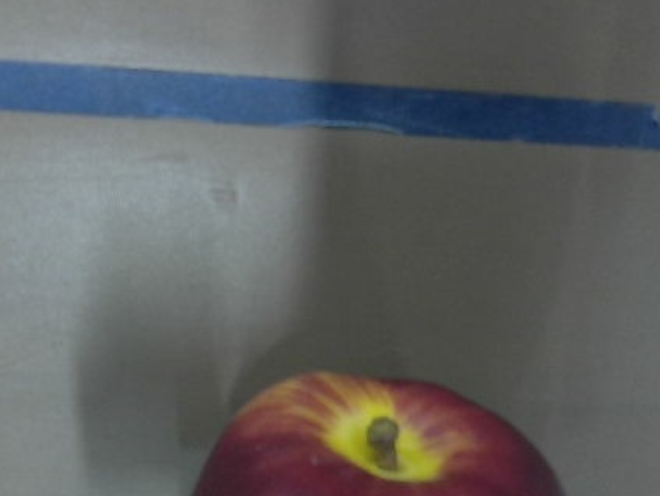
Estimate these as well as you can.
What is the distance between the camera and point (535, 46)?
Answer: 0.157m.
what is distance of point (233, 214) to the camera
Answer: 0.157m.
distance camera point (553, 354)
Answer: 0.173m.
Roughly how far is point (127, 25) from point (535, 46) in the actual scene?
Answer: 0.085m.
